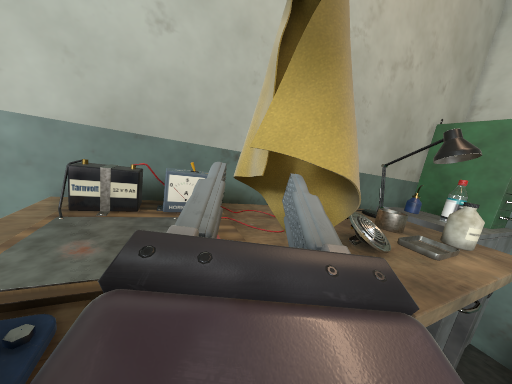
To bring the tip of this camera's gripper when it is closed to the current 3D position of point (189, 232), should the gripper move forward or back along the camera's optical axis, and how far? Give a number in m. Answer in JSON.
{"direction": "back", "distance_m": 0.076}

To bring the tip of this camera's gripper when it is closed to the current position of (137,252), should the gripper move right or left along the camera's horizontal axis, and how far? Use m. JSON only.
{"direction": "left", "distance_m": 0.037}

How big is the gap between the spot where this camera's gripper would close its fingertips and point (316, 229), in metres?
0.071

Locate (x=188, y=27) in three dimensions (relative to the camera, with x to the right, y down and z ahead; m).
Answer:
(-0.216, -0.526, 0.587)

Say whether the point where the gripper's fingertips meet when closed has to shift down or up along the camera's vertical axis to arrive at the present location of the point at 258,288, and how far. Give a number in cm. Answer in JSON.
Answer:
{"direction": "down", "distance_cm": 3.6}

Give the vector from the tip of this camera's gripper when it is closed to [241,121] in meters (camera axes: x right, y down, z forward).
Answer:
(-0.057, -0.271, 0.573)

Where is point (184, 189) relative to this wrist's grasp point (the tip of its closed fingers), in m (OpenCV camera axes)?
(-0.206, 0.000, 0.377)

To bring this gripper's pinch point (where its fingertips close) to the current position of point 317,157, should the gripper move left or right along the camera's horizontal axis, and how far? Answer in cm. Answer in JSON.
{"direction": "right", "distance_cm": 4.6}

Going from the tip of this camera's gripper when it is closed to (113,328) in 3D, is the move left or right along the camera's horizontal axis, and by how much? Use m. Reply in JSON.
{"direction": "left", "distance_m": 0.031}

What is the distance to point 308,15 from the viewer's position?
19.1 centimetres

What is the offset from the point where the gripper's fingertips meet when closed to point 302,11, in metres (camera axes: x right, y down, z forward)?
(0.048, -0.179, 0.037)

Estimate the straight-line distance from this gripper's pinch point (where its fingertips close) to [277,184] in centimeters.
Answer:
10.9

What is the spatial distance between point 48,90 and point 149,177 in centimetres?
32.4

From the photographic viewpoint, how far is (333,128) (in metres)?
0.138

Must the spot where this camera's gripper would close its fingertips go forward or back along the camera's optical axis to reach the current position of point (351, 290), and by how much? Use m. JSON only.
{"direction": "back", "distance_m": 0.095}

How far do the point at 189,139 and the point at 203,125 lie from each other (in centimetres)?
7.3

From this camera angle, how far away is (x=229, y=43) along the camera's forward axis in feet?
2.120

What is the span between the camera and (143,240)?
60 mm

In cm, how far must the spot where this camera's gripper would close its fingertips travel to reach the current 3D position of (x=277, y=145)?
3.5

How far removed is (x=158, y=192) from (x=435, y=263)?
880 mm
